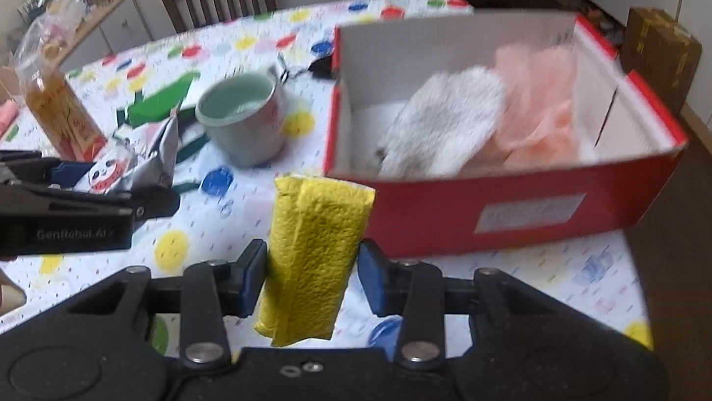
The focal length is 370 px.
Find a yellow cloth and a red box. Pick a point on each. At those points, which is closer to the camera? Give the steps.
Yellow cloth: at (320, 217), depth ~ 13.7 cm
Red box: at (598, 204), depth ~ 20.4 cm
Comparison: 13.7 < 20.4
Closer to the camera: yellow cloth
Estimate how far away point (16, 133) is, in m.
0.61
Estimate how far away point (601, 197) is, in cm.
19.7
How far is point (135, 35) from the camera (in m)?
1.20
